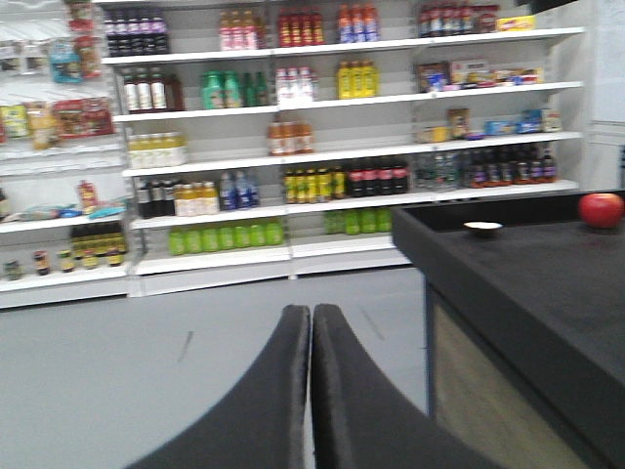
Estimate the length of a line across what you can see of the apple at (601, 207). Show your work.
True size ≈ 8.8 cm
Opposite edges: (601, 192), (601, 228)
Size in the image = 228 - 192 = 36 px
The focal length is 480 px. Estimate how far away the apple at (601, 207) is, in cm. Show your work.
Depth = focal length × true size / size in the image = 480 × 8.8 / 36 = 117.3 cm
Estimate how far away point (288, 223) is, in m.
3.264
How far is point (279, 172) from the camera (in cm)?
315.2
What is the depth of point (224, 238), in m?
3.029
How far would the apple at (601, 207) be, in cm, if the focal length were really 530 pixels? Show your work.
Depth = focal length × true size / size in the image = 530 × 8.8 / 36 = 129.6 cm
